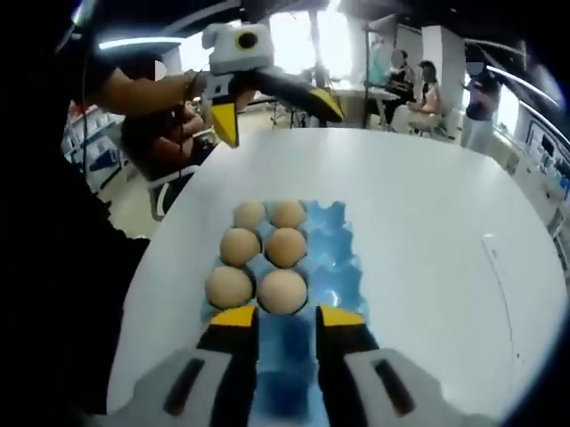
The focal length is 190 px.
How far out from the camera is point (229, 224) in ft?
0.85

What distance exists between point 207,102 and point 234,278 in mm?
166

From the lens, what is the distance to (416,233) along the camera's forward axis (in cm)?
21.6

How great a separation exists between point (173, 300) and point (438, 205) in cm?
42.4

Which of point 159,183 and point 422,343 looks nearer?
point 422,343

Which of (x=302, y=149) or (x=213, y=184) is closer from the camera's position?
(x=213, y=184)

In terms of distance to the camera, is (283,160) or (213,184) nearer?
(213,184)

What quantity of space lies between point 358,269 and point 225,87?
8.67 inches

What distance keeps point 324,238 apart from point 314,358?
12.1cm

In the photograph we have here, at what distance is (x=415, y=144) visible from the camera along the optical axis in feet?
1.44

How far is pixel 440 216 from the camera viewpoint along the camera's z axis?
232 mm

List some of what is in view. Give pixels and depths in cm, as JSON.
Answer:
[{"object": "white table", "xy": [427, 230], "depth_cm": 21.6}, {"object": "blue egg tray", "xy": [330, 259], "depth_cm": 17.7}]

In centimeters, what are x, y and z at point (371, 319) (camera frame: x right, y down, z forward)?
(8.1, 9.7, 14.9)

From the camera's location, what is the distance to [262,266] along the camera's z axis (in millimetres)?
166

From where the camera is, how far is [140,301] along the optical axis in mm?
174

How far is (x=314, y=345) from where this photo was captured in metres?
0.12

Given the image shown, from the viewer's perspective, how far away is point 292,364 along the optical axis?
10.9 cm

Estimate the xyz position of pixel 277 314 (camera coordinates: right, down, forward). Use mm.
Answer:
(-8, 74, 131)
